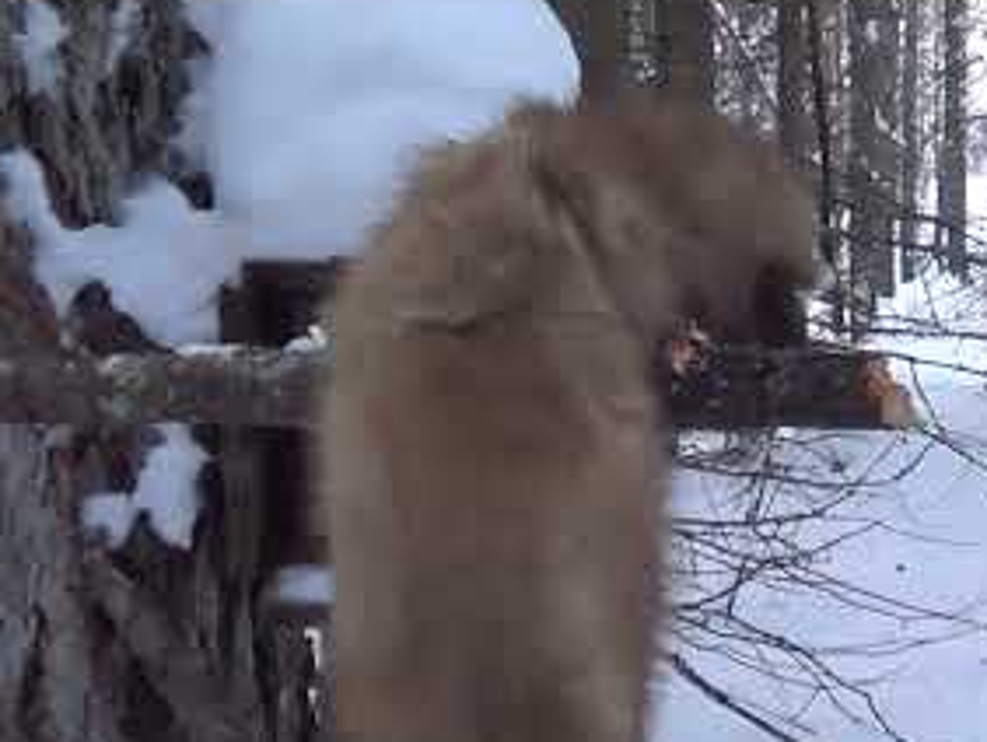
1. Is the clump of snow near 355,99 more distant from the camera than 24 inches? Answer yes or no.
yes
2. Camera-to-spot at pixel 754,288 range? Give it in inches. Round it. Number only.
35
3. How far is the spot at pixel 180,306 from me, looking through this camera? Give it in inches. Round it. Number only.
52
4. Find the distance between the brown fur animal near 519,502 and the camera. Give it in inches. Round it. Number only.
34
